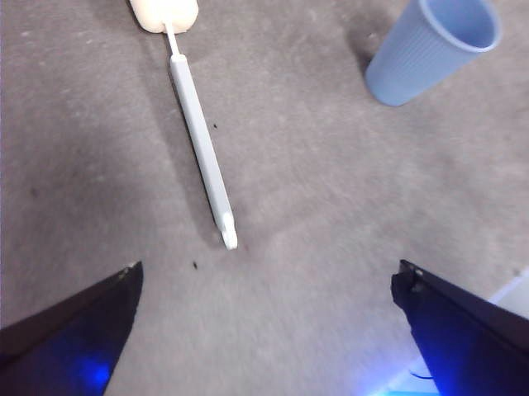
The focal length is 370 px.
[INFO] L/R of the blue cup w.r.t. gripper: Right.
[INFO] the blue cup vertical offset from gripper line, gripper frame: 89 millimeters up.
[INFO] axial distance tip to the blue cup: 210 millimeters.
